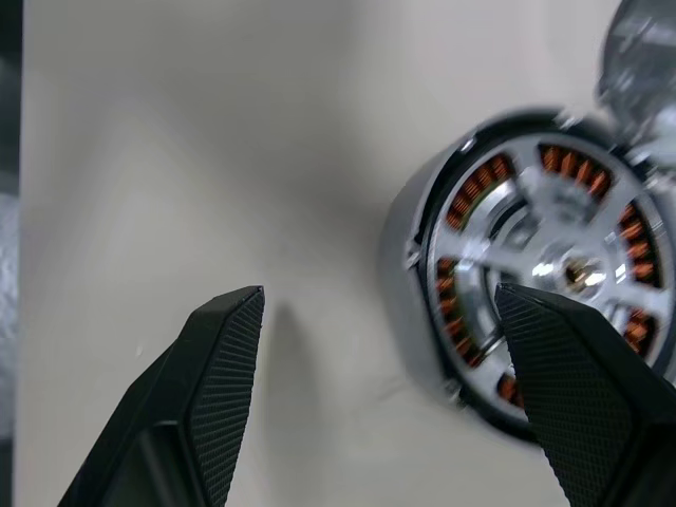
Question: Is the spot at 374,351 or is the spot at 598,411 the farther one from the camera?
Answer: The spot at 374,351

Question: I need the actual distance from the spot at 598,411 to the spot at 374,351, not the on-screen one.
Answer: 2.7 in

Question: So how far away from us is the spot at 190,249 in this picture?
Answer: 4.6 in

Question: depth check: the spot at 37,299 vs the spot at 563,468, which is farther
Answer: The spot at 37,299

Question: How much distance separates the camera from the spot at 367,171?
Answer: 5.2 in

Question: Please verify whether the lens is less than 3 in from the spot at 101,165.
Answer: No

